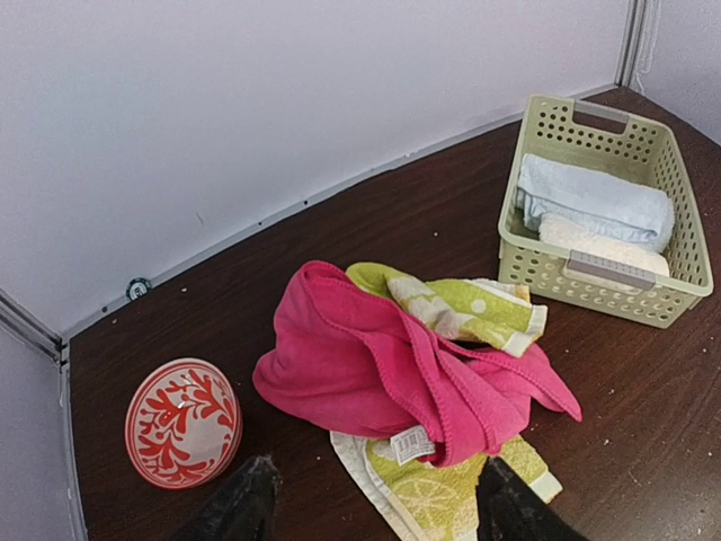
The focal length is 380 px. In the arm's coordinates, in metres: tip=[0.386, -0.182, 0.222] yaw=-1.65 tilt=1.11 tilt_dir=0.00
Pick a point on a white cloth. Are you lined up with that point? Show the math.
White cloth: pixel (624, 211)
Spot straight below the gripper: (412, 517)
Gap right in the picture: about 0.241 m
Gap up in the picture: about 0.248 m
Picture right, in the arm's axes = (cos(yaw), sin(yaw)) = (cos(-1.65), sin(-1.65)) = (-0.079, -0.997)
Picture up, in the arm's axes = (-sin(yaw), cos(yaw)) = (0.997, -0.079)
Move = gap right * picture right + gap up * picture up = 0.241 * (-0.079, -0.997) + 0.248 * (0.997, -0.079) = (0.228, -0.260) m
Target = tip + move = (0.386, -0.182) + (0.228, -0.260) = (0.614, -0.442) m
Distance to move = sqrt(0.228^2 + (-0.260)^2) = 0.346 m
Lined up (within 0.02 m)? 0.346 >= 0.02, so no
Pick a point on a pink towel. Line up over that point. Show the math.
Pink towel: pixel (354, 366)
Spot straight below the gripper: (412, 517)
Gap right in the picture: about -0.035 m
Gap up in the picture: about 0.104 m
Picture right, in the arm's axes = (cos(yaw), sin(yaw)) = (cos(-1.65), sin(-1.65)) = (-0.079, -0.997)
Picture up, in the arm's axes = (-sin(yaw), cos(yaw)) = (0.997, -0.079)
Move = gap right * picture right + gap up * picture up = -0.035 * (-0.079, -0.997) + 0.104 * (0.997, -0.079) = (0.106, 0.027) m
Target = tip + move = (0.386, -0.182) + (0.106, 0.027) = (0.492, -0.155) m
Distance to move = sqrt(0.106^2 + 0.027^2) = 0.109 m
Lined up already (within 0.02 m)? 0.109 >= 0.02, so no
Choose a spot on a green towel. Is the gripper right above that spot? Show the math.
Green towel: pixel (459, 299)
Spot straight below the gripper: (412, 517)
Gap right in the picture: about 0.053 m
Gap up in the picture: about 0.192 m
Picture right, in the arm's axes = (cos(yaw), sin(yaw)) = (cos(-1.65), sin(-1.65)) = (-0.079, -0.997)
Picture up, in the arm's axes = (-sin(yaw), cos(yaw)) = (0.997, -0.079)
Move = gap right * picture right + gap up * picture up = 0.053 * (-0.079, -0.997) + 0.192 * (0.997, -0.079) = (0.187, -0.068) m
Target = tip + move = (0.386, -0.182) + (0.187, -0.068) = (0.573, -0.250) m
Distance to move = sqrt(0.187^2 + (-0.068)^2) = 0.199 m
Lined up (within 0.02 m)? 0.199 >= 0.02, so no
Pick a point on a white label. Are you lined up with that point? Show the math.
White label: pixel (411, 444)
Spot straight below the gripper: (412, 517)
Gap right in the picture: about 0.002 m
Gap up in the picture: about 0.051 m
Picture right, in the arm's axes = (cos(yaw), sin(yaw)) = (cos(-1.65), sin(-1.65)) = (-0.079, -0.997)
Picture up, in the arm's axes = (-sin(yaw), cos(yaw)) = (0.997, -0.079)
Move = gap right * picture right + gap up * picture up = 0.002 * (-0.079, -0.997) + 0.051 * (0.997, -0.079) = (0.051, -0.006) m
Target = tip + move = (0.386, -0.182) + (0.051, -0.006) = (0.437, -0.188) m
Distance to move = sqrt(0.051^2 + (-0.006)^2) = 0.051 m
Lined up (within 0.02 m)? 0.051 >= 0.02, so no
